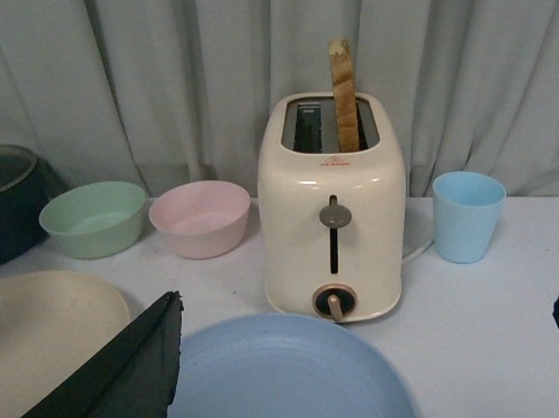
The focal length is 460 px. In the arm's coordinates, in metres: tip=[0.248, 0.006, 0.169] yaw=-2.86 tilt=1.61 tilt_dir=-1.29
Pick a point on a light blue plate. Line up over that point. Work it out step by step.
Light blue plate: at (290, 388)
Where the gripper would land: below the picture
Error right in the picture ≈ -0.034 m
Error up in the picture ≈ 0.175 m
Picture right, in the arm's axes = (cos(yaw), sin(yaw)) = (cos(-2.86), sin(-2.86)) = (-0.961, -0.278)
Picture up, in the arm's axes = (-sin(yaw), cos(yaw)) = (0.278, -0.961)
Move = error right × picture right + error up × picture up = -0.034 × (-0.961, -0.278) + 0.175 × (0.278, -0.961) = (0.081, -0.159) m
Goal = tip + move = (0.248, 0.006) + (0.081, -0.159) = (0.329, -0.153) m
Length of the move = √(0.081² + (-0.159)²) = 0.178 m
Lined up before moving (within 0.02 m)? 0.178 ≥ 0.02, so no
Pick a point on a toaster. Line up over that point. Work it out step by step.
Toaster: at (334, 204)
Where the gripper would land: below the picture
Error right in the picture ≈ 0.005 m
Error up in the picture ≈ 0.225 m
Picture right, in the arm's axes = (cos(yaw), sin(yaw)) = (cos(-2.86), sin(-2.86)) = (-0.961, -0.278)
Picture up, in the arm's axes = (-sin(yaw), cos(yaw)) = (0.278, -0.961)
Move = error right × picture right + error up × picture up = 0.005 × (-0.961, -0.278) + 0.225 × (0.278, -0.961) = (0.058, -0.218) m
Goal = tip + move = (0.248, 0.006) + (0.058, -0.218) = (0.306, -0.212) m
Length of the move = √(0.058² + (-0.218)²) = 0.226 m
Lined up before moving (within 0.02 m)? 0.226 ≥ 0.02, so no
